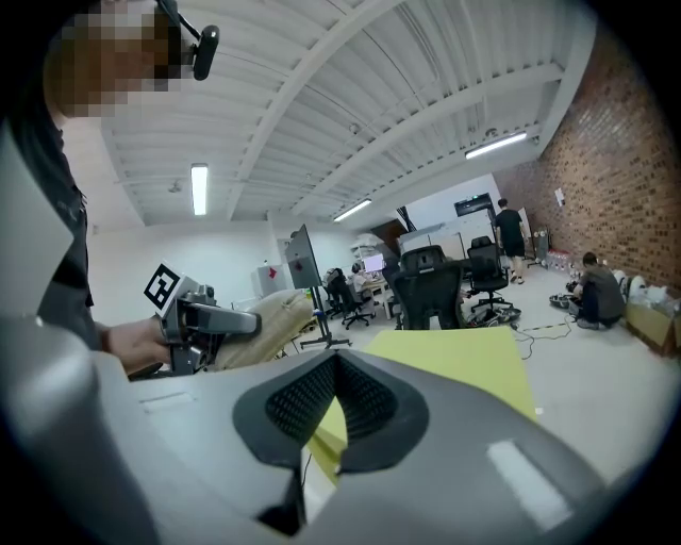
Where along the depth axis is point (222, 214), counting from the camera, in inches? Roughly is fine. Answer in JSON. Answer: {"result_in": 116}
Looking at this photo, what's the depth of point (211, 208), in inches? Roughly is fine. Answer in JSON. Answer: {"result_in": 103}
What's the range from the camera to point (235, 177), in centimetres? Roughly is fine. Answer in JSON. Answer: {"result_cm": 210}
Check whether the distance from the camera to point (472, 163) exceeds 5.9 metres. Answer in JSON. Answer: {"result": false}
